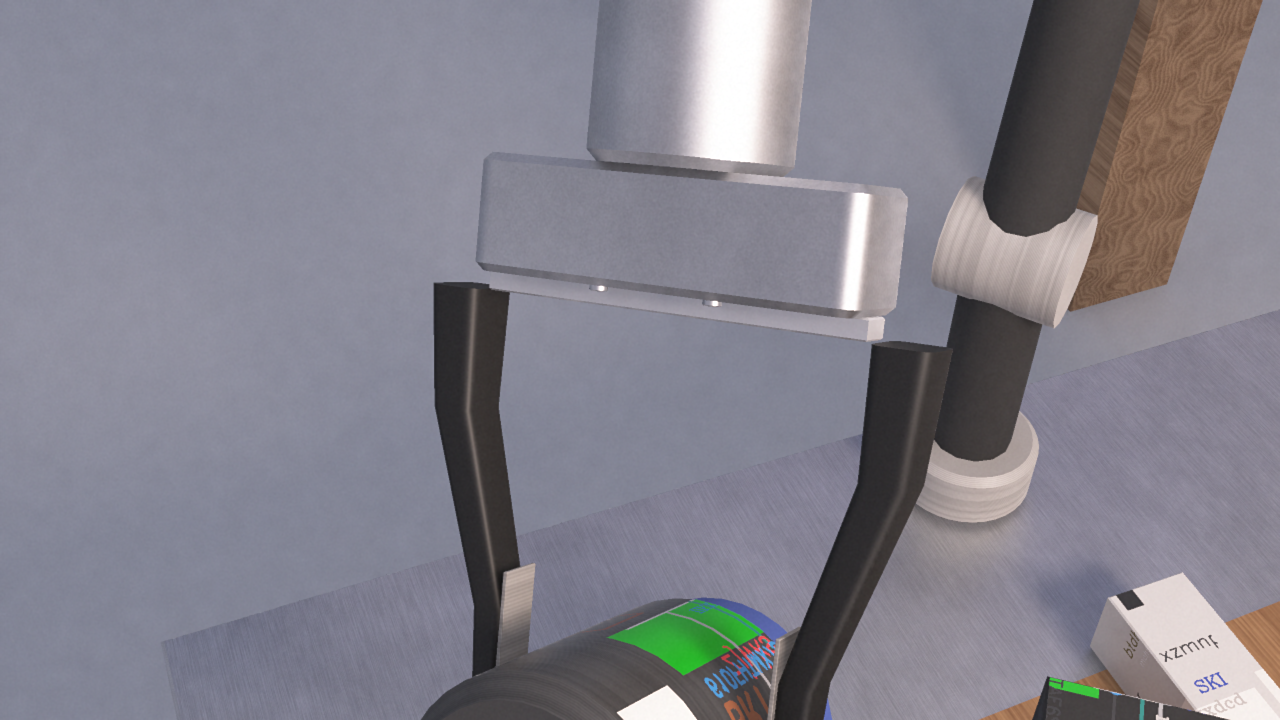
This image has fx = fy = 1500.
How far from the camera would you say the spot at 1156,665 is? 0.689 m
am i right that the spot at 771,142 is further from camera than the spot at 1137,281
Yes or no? No
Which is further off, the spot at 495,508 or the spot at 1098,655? The spot at 1098,655
